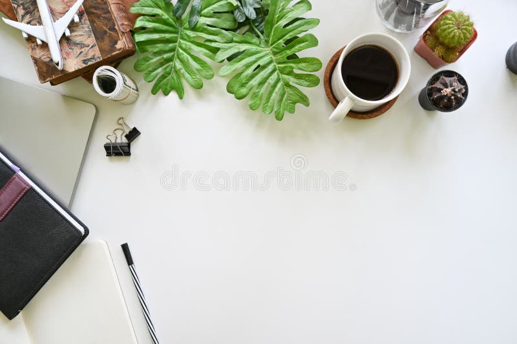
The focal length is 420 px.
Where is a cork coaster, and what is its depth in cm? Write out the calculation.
Position in the image: (337, 102)
Edge pixels: (325, 70), (377, 116)
Apparent span = sqrt((377 - 325)^2 + (116 - 70)^2) = 69 px
Physical span ≈ 8.2 cm
Depth = focal length * physical span / apparent span = 420 * 8.2 / 69 = 49.9 cm
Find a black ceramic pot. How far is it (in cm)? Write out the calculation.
Position in the image: (439, 102)
Edge pixels: (419, 102), (466, 84)
Apparent span = sqrt((466 - 419)^2 + (102 - 84)^2) = 50 px
Physical span ≈ 5.9 cm
Depth = focal length * physical span / apparent span = 420 * 5.9 / 50 = 49.6 cm
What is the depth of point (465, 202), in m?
0.52
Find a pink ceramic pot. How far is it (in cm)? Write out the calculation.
Position in the image: (431, 53)
Edge pixels: (418, 54), (477, 35)
Apparent span = sqrt((477 - 418)^2 + (54 - 35)^2) = 62 px
Physical span ≈ 7.4 cm
Depth = focal length * physical span / apparent span = 420 * 7.4 / 62 = 50.1 cm
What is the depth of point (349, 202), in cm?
52.3
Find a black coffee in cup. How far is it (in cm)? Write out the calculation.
Position in the image: (369, 72)
Edge pixels: (344, 57), (394, 86)
Apparent span = sqrt((394 - 344)^2 + (86 - 57)^2) = 58 px
Physical span ≈ 6.6 cm
Depth = focal length * physical span / apparent span = 420 * 6.6 / 58 = 47.8 cm
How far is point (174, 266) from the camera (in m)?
0.53
